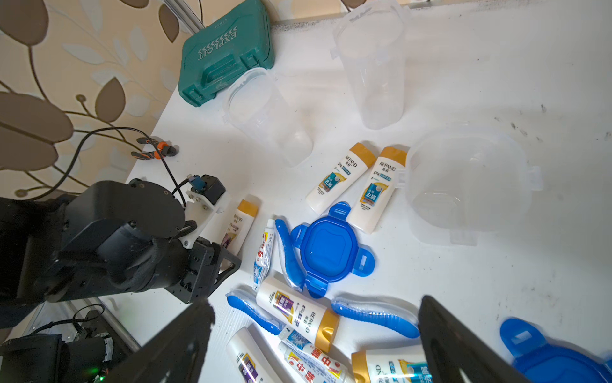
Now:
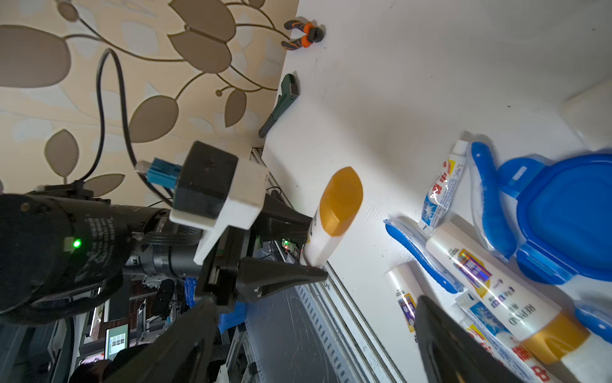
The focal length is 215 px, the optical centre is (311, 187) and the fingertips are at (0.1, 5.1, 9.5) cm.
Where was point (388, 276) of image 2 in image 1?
[229, 346]
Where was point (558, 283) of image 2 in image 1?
[324, 294]
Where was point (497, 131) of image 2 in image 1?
[287, 213]
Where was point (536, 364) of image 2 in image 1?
[323, 356]
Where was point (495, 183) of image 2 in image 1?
[290, 242]
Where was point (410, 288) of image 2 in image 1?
[248, 347]
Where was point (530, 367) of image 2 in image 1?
[321, 360]
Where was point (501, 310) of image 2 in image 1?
[301, 326]
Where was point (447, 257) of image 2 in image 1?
[269, 302]
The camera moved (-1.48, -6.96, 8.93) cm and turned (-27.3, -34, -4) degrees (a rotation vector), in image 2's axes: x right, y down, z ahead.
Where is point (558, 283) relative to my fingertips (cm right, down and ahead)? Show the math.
Match in image 1: (324, 294)
Lens distortion: small
Corrected for the turn = (324, 294) rotated by (27.3, 34, 4) degrees = (461, 197)
Shift in x = 461 − 558 = -97 px
Pixels from centre = 461 − 311 = 150 px
Depth = (focal length × move right − pixels from centre × move ahead) / shift = (215 × (-1.48) − 150 × 8.93) / (-97) = (-318.2 − 1339.5) / (-97) = -1657.7 / (-97) = 17.1 cm
Right of the camera ≈ 19.8 cm
Down from the camera ≈ 7.2 cm
Offset = (right, down, depth) − fingertips = (19.8, 7.2, 17.1) − (0.1, 5.1, 9.5) = (19.7, 2.1, 7.6) cm
Between the fingers? no
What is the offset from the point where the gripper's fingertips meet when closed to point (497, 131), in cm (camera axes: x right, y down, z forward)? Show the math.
Match in image 1: (287, 213)
Lens distortion: small
Corrected for the turn = (287, 213) rotated by (27.3, 34, 4) degrees = (432, 103)
Shift in x = 432 − 497 = -65 px
Pixels from centre = 432 − 311 = 121 px
Depth = (focal length × move right − pixels from centre × move ahead) / shift = (215 × (-1.48) − 121 × 8.93) / (-65) = (-318.2 − 1080.53) / (-65) = -1398.73 / (-65) = 21.5 cm
Right of the camera ≈ 18.7 cm
Down from the camera ≈ -5.2 cm
Offset = (right, down, depth) − fingertips = (18.7, -5.2, 21.5) − (0.1, 5.1, 9.5) = (18.6, -10.3, 12.0) cm
Between the fingers? no
